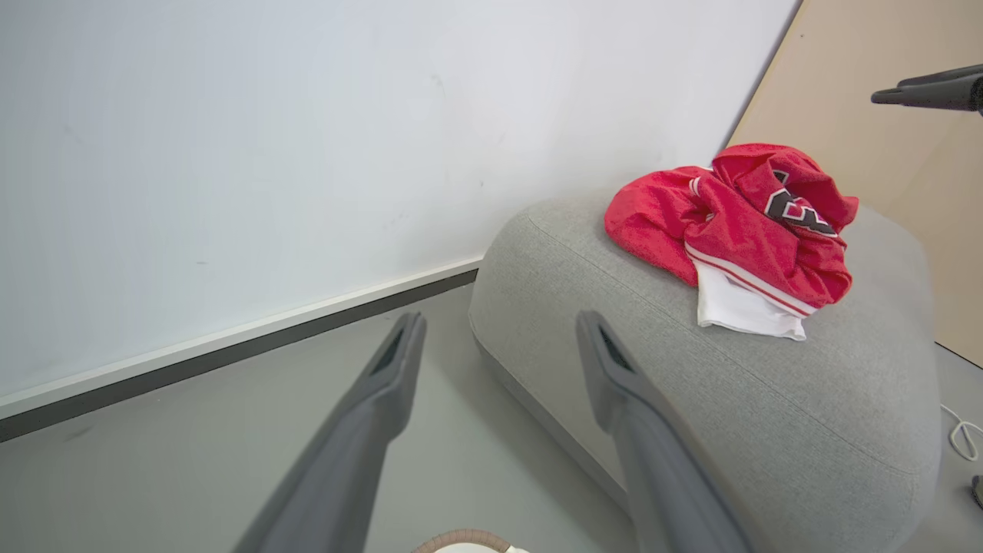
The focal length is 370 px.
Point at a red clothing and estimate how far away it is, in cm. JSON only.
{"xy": [752, 216], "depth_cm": 38.5}
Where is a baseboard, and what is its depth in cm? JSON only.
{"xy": [230, 339], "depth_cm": 56.3}
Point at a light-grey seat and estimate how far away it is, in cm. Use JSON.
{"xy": [810, 412], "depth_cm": 33.1}
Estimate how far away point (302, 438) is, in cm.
53.6
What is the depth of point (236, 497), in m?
0.457
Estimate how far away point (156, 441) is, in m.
0.483
